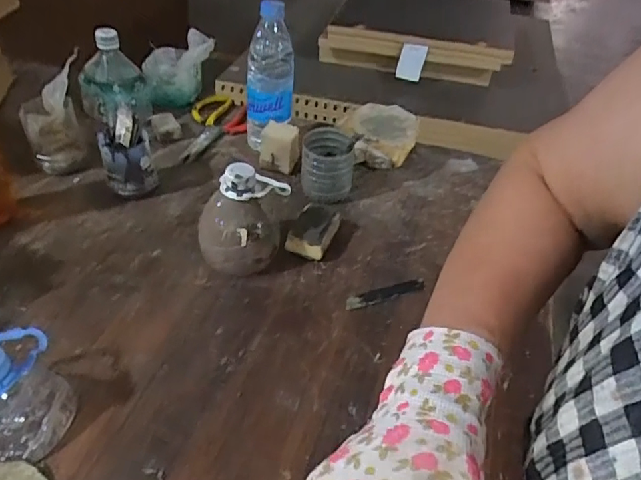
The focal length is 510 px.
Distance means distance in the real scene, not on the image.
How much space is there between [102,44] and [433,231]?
53.5cm

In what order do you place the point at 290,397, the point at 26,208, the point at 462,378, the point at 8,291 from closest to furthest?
the point at 462,378 → the point at 290,397 → the point at 8,291 → the point at 26,208

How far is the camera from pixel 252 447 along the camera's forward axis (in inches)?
17.62

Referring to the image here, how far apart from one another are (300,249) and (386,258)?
11.0 cm

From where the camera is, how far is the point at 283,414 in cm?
46.8

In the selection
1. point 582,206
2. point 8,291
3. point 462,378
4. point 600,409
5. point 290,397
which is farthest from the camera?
point 8,291

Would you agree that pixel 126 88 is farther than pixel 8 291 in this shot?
Yes

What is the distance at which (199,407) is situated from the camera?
461 millimetres

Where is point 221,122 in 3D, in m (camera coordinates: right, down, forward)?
(-0.160, -0.192, 0.828)

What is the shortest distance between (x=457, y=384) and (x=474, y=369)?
1.3cm

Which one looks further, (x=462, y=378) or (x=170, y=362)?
(x=170, y=362)

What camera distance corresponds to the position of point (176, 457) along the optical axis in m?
0.43

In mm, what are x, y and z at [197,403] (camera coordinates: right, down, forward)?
(-111, 148, 463)

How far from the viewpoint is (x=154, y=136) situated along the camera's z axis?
77.5cm

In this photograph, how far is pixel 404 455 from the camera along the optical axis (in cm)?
21.9

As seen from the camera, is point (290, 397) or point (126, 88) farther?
point (126, 88)

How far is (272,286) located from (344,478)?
14.24 inches

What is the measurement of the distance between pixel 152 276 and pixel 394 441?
1.264 feet

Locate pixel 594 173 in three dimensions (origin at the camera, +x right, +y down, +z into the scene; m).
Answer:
(0.157, -0.038, 0.286)

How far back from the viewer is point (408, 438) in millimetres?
228

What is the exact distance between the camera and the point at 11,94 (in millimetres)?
823

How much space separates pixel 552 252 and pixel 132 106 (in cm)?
65.7

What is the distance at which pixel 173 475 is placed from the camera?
0.42 meters
